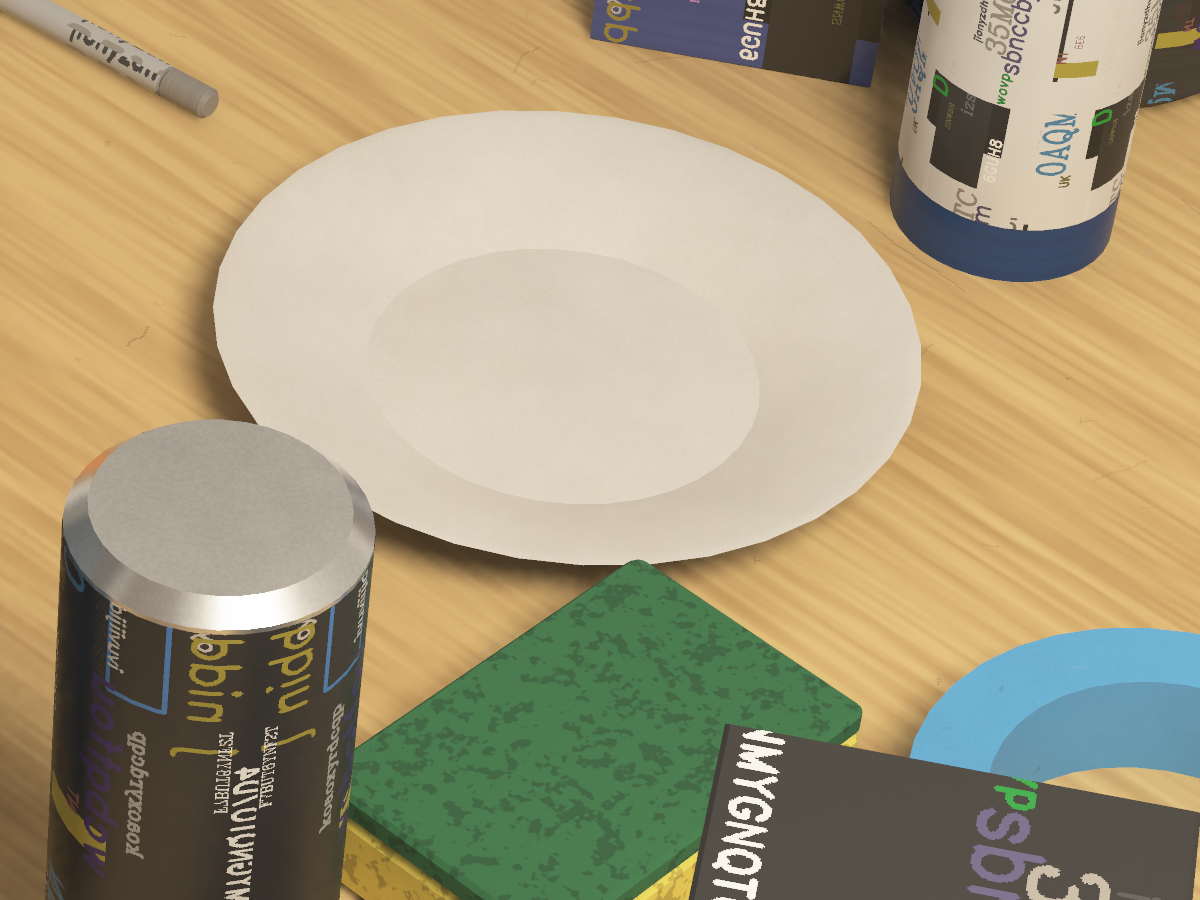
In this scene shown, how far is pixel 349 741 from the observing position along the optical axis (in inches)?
34.22

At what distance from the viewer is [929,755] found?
0.98 m

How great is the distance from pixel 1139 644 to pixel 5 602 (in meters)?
0.23

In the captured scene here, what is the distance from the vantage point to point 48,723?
0.99 metres

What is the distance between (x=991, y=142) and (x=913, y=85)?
2.7cm

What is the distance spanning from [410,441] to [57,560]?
3.25 inches

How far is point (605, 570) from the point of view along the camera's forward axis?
1.04 m

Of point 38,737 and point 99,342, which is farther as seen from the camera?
point 99,342

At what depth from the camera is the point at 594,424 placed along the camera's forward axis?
42.22 inches

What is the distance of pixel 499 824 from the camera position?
94.8 cm

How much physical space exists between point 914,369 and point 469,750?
16.5 centimetres

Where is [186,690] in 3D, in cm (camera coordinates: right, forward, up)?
(-6.9, 83.6, -4.0)

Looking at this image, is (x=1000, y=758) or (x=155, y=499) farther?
(x=1000, y=758)

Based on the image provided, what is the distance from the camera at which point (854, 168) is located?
3.798 feet

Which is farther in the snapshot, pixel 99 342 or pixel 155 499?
pixel 99 342

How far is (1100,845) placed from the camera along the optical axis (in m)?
0.71

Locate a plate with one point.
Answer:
(570, 336)

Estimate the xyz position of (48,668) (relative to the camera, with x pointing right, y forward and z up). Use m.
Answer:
(-0.111, 1.004, -0.044)
